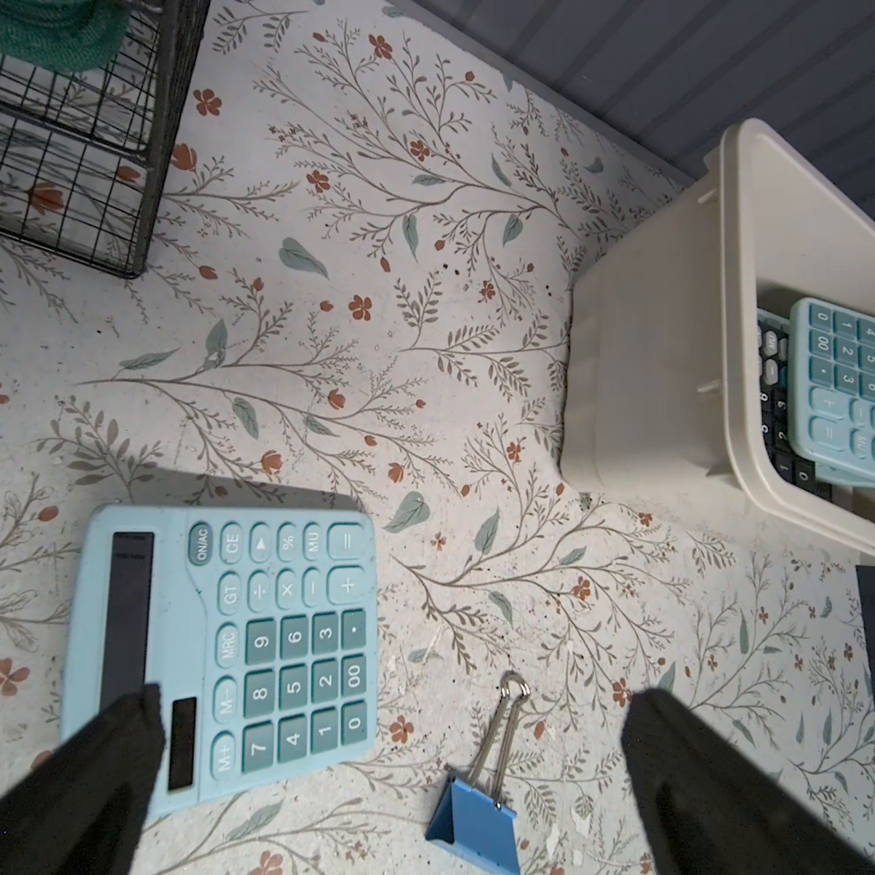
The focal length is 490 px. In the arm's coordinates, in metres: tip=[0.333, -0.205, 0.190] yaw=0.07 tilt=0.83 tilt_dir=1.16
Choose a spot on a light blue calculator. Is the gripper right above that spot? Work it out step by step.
Light blue calculator: at (224, 606)
Going straight down, the gripper lands at: (239, 630)
Gap right in the image ~ -0.007 m
Gap up in the image ~ 0.011 m
Image right, in the arm's axes = (cos(yaw), sin(yaw)) = (cos(0.07), sin(0.07)) = (0.998, 0.070)
Image up, in the arm's axes = (-sin(yaw), cos(yaw)) = (-0.070, 0.998)
Move = gap right * image right + gap up * image up = -0.007 * (0.998, 0.070) + 0.011 * (-0.070, 0.998) = (-0.008, 0.010) m
New position = tip + move = (0.333, -0.205) + (-0.008, 0.010) = (0.325, -0.195) m
Distance to move = sqrt((-0.008)**2 + 0.010**2) = 0.013 m
Lined up (within 0.02 m)? 0.013 < 0.02, so yes
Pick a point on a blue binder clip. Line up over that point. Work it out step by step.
Blue binder clip: at (472, 822)
Going straight down, the gripper lands at: (239, 630)
Gap right in the image ~ 0.133 m
Gap up in the image ~ -0.101 m
Image right, in the arm's axes = (cos(yaw), sin(yaw)) = (cos(0.07), sin(0.07)) = (0.998, 0.070)
Image up, in the arm's axes = (-sin(yaw), cos(yaw)) = (-0.070, 0.998)
Move = gap right * image right + gap up * image up = 0.133 * (0.998, 0.070) + (-0.101) * (-0.070, 0.998) = (0.140, -0.091) m
New position = tip + move = (0.333, -0.205) + (0.140, -0.091) = (0.473, -0.296) m
Distance to move = sqrt(0.140**2 + (-0.091)**2) = 0.167 m
Lined up before moving (within 0.02 m)? 0.167 >= 0.02, so no
